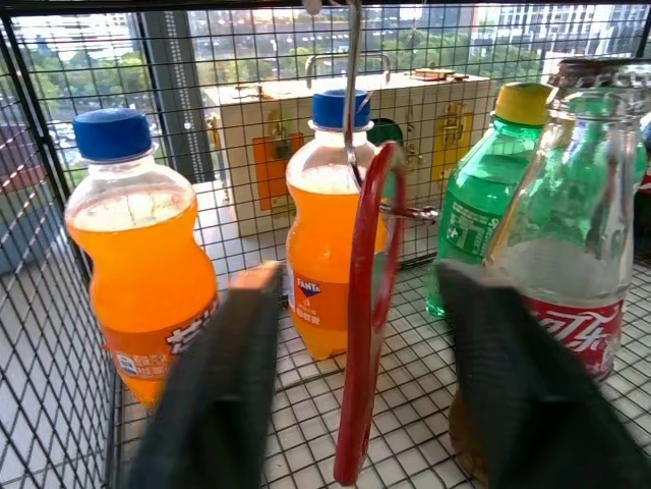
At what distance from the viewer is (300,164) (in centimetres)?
22.0

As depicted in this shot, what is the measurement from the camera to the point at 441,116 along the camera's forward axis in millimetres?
437

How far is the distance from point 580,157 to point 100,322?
22.2cm

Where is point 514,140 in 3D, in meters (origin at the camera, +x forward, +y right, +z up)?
(0.221, 0.105, 0.058)

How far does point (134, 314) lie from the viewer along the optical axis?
19.2cm

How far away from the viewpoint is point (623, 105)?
124 mm

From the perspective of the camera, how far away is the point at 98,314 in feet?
0.649

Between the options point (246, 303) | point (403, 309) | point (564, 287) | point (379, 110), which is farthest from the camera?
point (379, 110)

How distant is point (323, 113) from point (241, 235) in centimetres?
24.1

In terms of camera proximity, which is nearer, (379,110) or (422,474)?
(422,474)

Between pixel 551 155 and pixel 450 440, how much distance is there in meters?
0.152

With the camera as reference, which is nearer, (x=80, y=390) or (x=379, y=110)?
(x=80, y=390)

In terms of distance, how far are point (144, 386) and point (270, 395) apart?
6.59 inches

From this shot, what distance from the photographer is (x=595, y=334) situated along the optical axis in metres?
0.145

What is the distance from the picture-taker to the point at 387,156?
0.104 m

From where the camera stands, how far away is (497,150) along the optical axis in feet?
0.749

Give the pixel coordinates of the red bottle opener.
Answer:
[366,306]

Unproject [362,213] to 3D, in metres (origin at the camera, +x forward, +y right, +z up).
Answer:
(0.098, 0.009, 0.008)
